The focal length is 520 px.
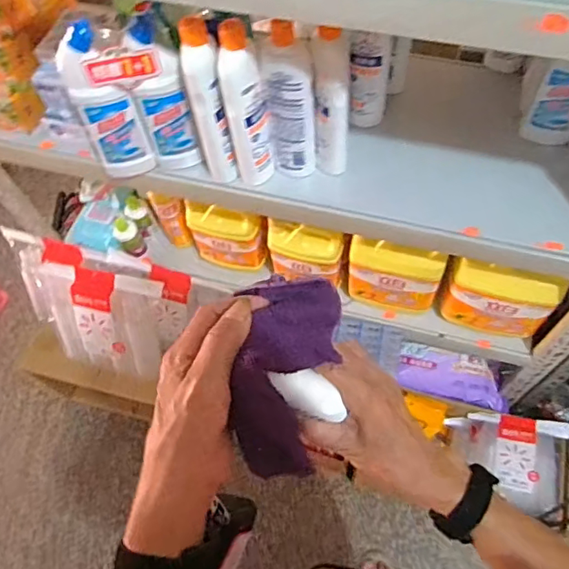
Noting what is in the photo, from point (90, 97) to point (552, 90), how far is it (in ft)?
2.191

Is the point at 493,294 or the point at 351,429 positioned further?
the point at 493,294

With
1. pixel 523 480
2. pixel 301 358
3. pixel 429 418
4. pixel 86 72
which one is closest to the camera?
pixel 301 358

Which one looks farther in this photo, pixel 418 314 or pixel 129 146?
pixel 418 314

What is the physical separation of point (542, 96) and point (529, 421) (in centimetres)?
76.4

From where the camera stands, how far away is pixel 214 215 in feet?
3.325

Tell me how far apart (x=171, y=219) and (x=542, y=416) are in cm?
100.5

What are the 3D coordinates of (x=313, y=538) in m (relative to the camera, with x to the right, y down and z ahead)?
(0.080, 0.683, 1.378)

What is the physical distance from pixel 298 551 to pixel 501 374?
71.0cm

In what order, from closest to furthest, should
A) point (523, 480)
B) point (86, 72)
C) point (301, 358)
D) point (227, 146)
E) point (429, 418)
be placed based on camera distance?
point (301, 358), point (86, 72), point (227, 146), point (523, 480), point (429, 418)

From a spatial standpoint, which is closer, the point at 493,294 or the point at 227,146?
the point at 227,146

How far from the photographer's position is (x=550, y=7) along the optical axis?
451mm

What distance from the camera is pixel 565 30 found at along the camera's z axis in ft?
1.494

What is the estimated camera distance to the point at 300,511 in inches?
55.38

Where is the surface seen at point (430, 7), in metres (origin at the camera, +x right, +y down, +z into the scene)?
(0.144, -0.273, 0.502)

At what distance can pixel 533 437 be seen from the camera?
1165 millimetres

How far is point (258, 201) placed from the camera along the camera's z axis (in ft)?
2.907

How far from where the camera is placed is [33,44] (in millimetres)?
886

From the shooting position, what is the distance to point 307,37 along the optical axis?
654mm

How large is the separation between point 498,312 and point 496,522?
61.0 centimetres

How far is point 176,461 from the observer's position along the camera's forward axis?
0.341 metres

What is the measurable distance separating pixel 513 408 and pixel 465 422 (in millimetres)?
128

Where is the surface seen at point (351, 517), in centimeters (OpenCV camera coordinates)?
(18.5, 63.7, 140.1)
